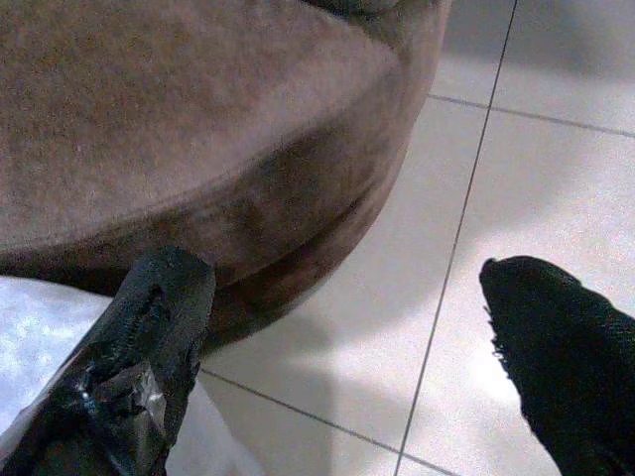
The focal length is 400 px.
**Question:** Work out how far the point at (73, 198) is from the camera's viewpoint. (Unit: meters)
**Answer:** Approximately 0.207 meters.

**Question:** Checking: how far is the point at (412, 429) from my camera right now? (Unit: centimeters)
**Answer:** 46.7 centimeters.

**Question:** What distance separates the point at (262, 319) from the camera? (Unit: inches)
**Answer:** I'd say 21.3 inches.

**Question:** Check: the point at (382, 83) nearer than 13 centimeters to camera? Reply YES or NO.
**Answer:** NO

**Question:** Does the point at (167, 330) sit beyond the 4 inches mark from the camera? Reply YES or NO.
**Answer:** NO

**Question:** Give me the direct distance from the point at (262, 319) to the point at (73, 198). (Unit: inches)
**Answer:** Just about 14.3 inches.

